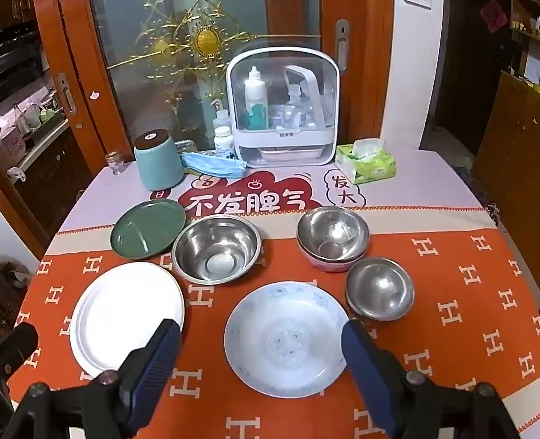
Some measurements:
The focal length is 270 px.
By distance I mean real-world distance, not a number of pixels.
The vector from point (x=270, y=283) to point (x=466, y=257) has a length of 42.1 centimetres.
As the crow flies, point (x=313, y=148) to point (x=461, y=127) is 281.7 centimetres.
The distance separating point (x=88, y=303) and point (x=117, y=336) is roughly 9.8 centimetres.
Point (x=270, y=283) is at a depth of 44.4 centimetres.
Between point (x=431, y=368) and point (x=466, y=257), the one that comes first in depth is point (x=431, y=368).
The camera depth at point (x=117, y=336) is 36.8 centimetres.
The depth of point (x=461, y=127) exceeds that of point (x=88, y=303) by 195.5 centimetres.
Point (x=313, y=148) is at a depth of 66.2 centimetres.
